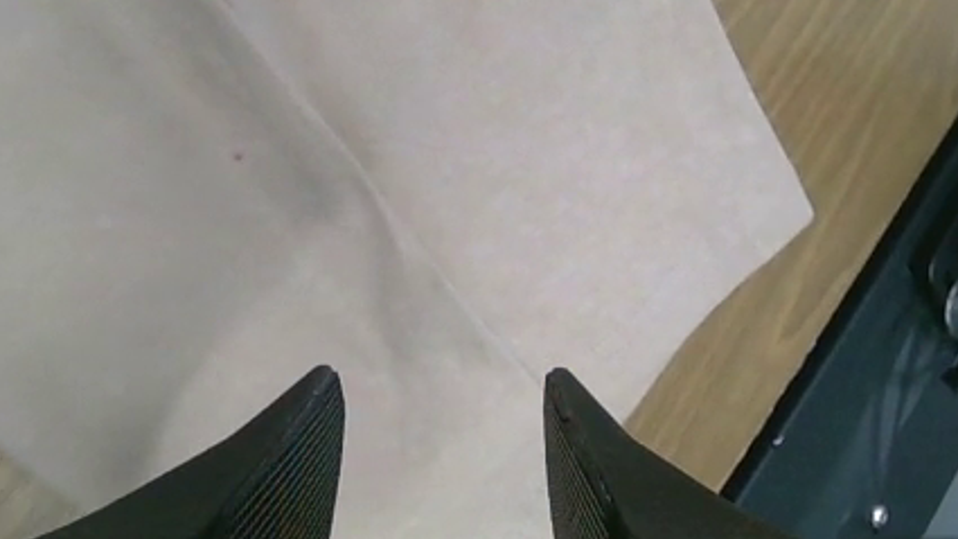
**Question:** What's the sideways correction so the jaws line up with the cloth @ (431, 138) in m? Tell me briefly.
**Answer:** Probably 0.005 metres to the left.

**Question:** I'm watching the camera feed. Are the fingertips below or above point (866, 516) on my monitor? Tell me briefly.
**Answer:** In the image, the fingertips are above point (866, 516).

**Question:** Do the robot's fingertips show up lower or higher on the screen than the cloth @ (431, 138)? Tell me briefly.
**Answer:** In the photo, the robot's fingertips appear lower than the cloth @ (431, 138).

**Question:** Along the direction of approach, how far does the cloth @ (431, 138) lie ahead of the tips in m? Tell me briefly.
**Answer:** 0.091 metres from the fingertips.

